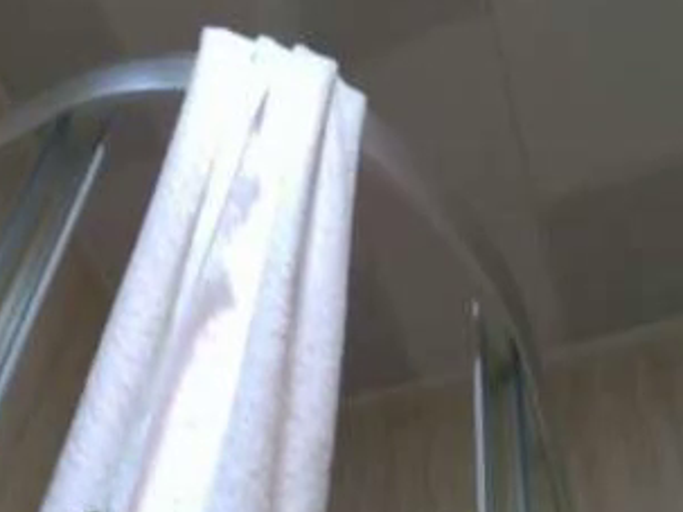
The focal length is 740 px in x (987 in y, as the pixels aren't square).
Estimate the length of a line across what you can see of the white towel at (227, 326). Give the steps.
Physical size ≈ 19.8 cm
Edge pixels: (114, 312), (342, 341)
Size in pixels = √((342 − 114)² + (341 − 312)²) = 230 px
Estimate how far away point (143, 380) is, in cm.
54.7
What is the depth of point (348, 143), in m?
0.810
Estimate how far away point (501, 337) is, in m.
1.005
